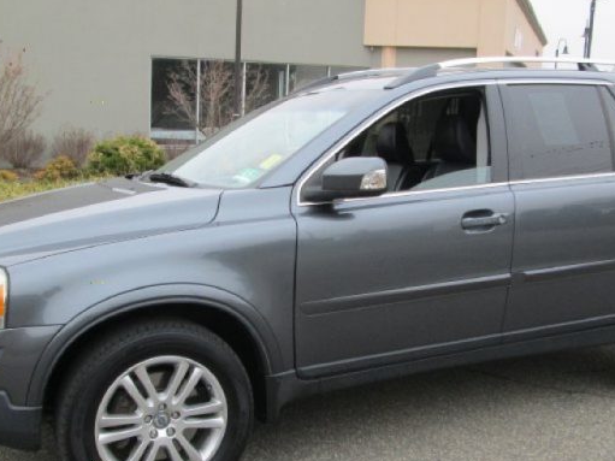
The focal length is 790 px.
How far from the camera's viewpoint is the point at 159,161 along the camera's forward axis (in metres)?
13.9

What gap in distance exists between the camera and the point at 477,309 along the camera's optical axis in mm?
3751

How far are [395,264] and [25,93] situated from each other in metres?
13.9

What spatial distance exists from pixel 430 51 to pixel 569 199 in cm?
1794

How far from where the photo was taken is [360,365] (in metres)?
3.54

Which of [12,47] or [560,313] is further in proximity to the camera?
[12,47]

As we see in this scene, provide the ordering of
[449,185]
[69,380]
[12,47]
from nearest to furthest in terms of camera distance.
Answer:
[69,380] < [449,185] < [12,47]

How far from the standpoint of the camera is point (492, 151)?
154 inches

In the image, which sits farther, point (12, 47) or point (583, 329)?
point (12, 47)

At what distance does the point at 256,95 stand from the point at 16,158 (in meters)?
5.91

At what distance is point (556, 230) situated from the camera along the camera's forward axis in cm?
389

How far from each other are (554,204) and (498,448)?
1.23m

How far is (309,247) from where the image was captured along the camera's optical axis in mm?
3334

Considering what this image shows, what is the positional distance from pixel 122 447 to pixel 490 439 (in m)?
1.78

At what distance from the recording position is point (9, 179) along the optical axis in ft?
45.6

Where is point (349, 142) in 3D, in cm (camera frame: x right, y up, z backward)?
(20, 41, -362)

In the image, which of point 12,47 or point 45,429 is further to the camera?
point 12,47

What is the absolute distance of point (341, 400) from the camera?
4.35 metres

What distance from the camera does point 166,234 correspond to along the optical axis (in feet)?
10.4

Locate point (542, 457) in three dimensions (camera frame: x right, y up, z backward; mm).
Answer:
(1091, -1056, -3630)

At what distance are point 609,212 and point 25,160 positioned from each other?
47.8 feet

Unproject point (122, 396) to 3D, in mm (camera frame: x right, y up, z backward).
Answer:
(-719, -645, -3084)

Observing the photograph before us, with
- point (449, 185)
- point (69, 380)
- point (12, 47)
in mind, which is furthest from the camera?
point (12, 47)
